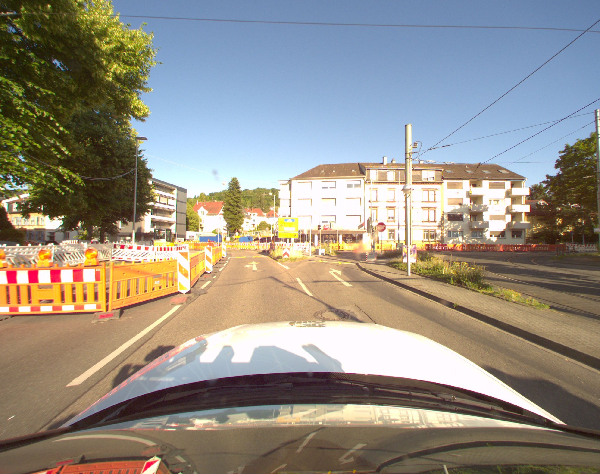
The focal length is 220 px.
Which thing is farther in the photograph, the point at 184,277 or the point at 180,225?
the point at 180,225

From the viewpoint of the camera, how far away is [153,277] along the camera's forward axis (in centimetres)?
555

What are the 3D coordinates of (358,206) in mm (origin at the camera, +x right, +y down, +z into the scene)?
(9134, -4829, 37925)

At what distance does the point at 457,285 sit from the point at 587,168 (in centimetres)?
3001

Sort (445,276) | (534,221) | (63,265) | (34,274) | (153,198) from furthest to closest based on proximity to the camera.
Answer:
(534,221) > (153,198) > (63,265) > (445,276) > (34,274)

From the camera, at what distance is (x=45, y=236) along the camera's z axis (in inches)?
1993

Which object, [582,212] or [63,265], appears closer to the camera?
[63,265]

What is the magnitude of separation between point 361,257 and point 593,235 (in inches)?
1840

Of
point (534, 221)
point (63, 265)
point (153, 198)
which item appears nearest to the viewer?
point (63, 265)

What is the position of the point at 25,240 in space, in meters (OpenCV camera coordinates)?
(-29.27, 0.52, 23.57)

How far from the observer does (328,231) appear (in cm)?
3866

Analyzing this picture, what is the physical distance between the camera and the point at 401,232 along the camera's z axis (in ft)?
124

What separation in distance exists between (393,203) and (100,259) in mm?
37001

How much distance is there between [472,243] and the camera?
37.6m

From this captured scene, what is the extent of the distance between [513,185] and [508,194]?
342 centimetres

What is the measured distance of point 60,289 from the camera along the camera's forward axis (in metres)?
6.88

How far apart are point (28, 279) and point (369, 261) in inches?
612

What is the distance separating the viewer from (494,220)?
37.9 m

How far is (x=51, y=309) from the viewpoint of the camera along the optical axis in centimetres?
472

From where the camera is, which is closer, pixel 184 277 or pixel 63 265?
pixel 184 277

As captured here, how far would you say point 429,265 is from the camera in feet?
35.8

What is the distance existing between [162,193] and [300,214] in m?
32.1

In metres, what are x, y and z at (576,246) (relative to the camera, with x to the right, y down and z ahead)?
(43.75, 1.67, 36.00)
